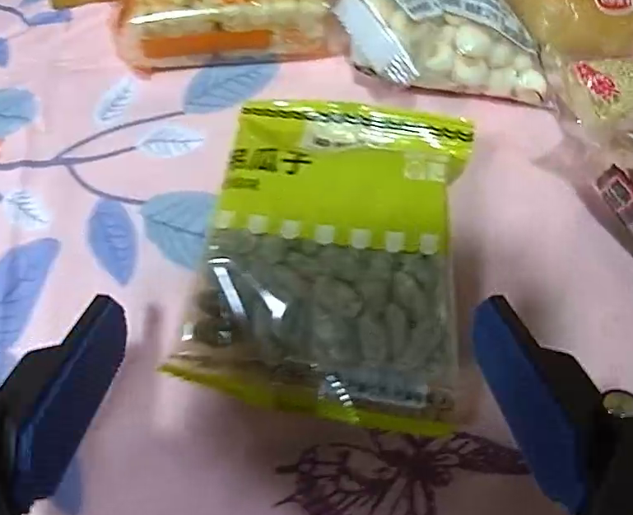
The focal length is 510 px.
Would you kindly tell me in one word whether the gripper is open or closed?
Open
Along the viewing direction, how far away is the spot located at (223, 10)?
Roughly 16.3 centimeters.
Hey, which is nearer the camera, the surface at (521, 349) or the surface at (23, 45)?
The surface at (521, 349).
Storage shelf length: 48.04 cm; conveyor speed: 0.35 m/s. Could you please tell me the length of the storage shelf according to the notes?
48.04 cm
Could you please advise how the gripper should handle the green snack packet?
Grip its sides gently, without crushing it.
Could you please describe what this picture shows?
A green and clear snack packet lies between two dark blue gripper fingers on a pink cloth with leaf and butterfly designs, with more packaged food behind it.
